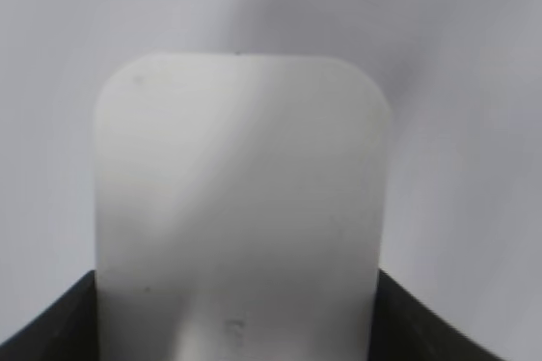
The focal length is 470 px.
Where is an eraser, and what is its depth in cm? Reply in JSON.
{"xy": [238, 236], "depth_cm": 9.9}
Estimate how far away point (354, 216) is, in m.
0.099
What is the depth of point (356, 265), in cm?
10.1
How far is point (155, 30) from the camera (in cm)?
22.5
